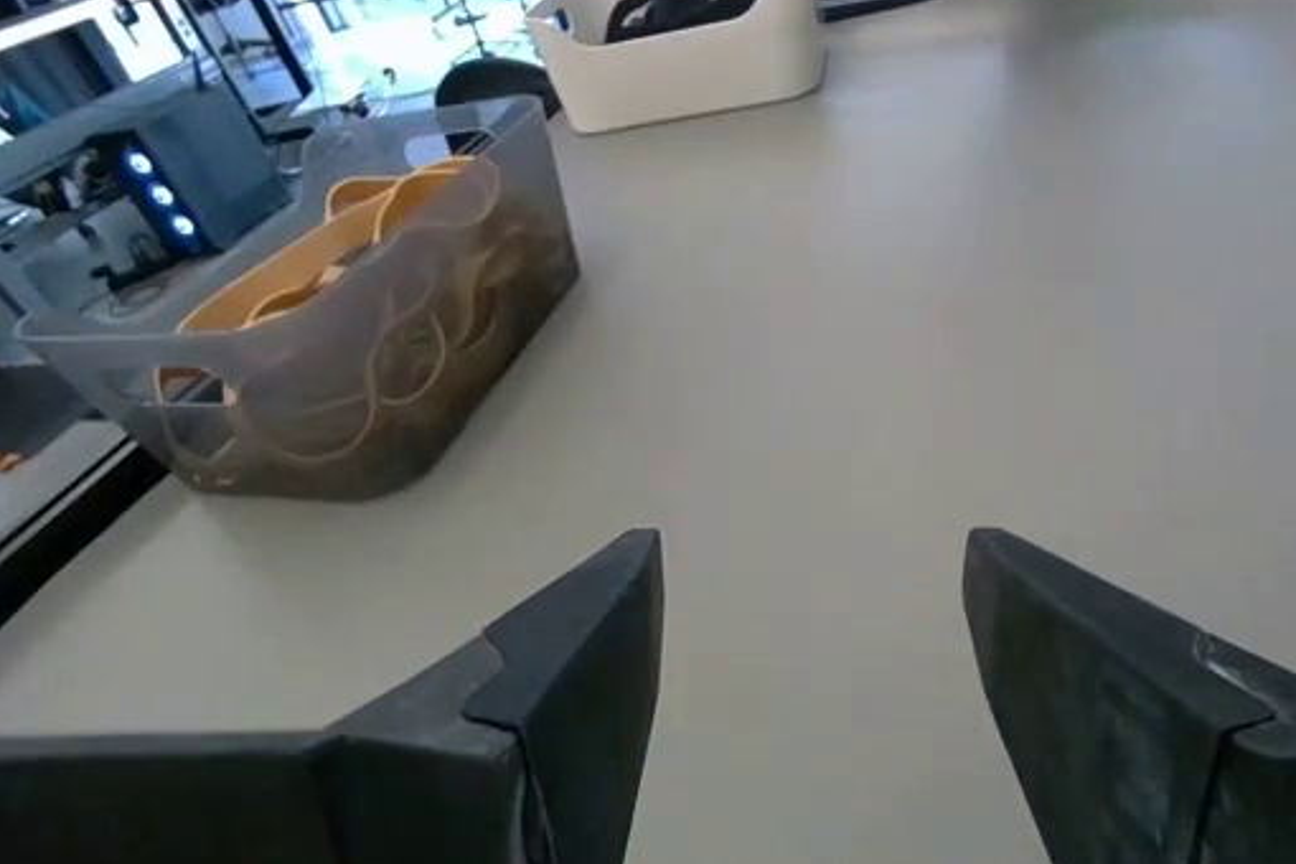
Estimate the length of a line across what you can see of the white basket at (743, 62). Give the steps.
Physical size ≈ 18.0 cm
Edge pixels: (544, 59), (816, 10)
Size in pixels = √((816 - 544)² + (59 - 10)²) = 276 px
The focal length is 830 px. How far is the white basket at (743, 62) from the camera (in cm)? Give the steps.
Distance = focal length · physical size / size in pixels = 830 · 18.0 / 276 = 54.1 cm
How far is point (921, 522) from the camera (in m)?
0.240
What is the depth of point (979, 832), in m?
0.173
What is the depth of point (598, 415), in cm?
31.7
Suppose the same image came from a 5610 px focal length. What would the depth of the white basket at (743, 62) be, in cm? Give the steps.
Distance = focal length · physical size / size in pixels = 5610 · 18.0 / 276 = 365.9 cm
